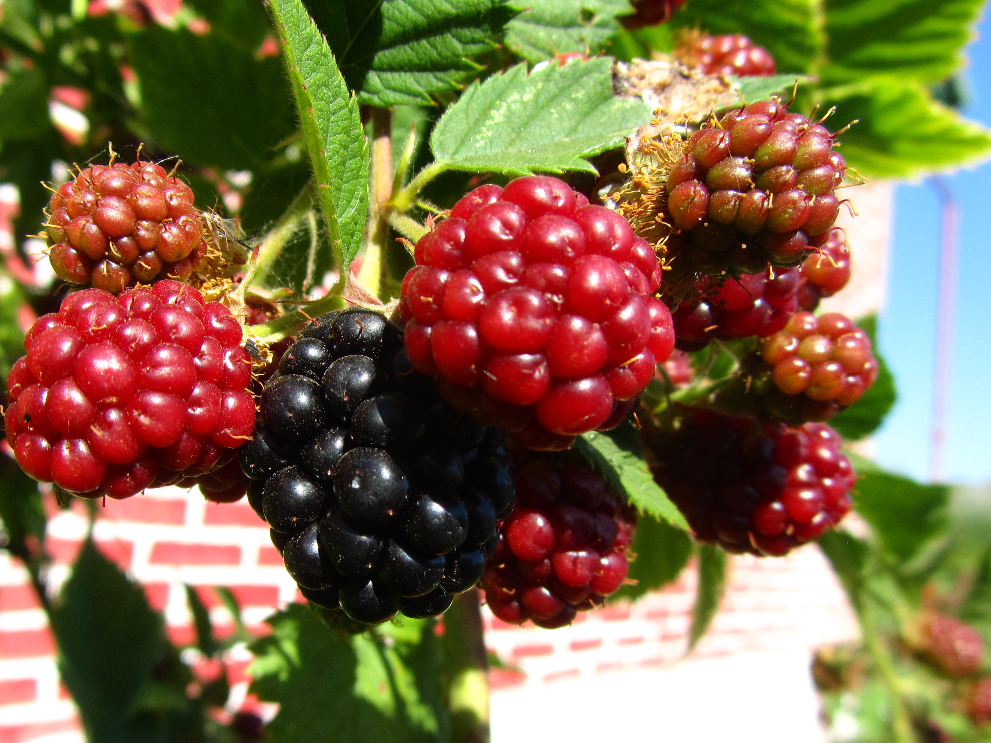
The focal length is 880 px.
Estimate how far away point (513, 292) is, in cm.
6.1
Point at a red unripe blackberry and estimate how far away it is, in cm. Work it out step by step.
Pixel: (536, 310)
Endpoints: (431, 233), (641, 388)
Apparent size = √((641 - 431)² + (388 - 233)²) = 261 px
True size ≈ 1.8 cm
Depth = focal length · true size / apparent size = 880 · 1.8 / 261 = 6.1 cm
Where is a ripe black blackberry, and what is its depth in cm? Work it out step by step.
Pixel: (373, 475)
Endpoints: (307, 327), (436, 613)
Apparent size = √((436 - 307)² + (613 - 327)²) = 314 px
True size ≈ 2.4 cm
Depth = focal length · true size / apparent size = 880 · 2.4 / 314 = 6.7 cm
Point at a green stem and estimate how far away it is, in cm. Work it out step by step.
Pixel: (378, 202)
Endpoints: (373, 294), (383, 109)
Apparent size = √((383 - 373)² + (294 - 109)²) = 185 px
True size ≈ 1.7 cm
Depth = focal length · true size / apparent size = 880 · 1.7 / 185 = 8.1 cm
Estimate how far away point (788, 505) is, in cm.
9.4
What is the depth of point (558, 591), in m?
0.080
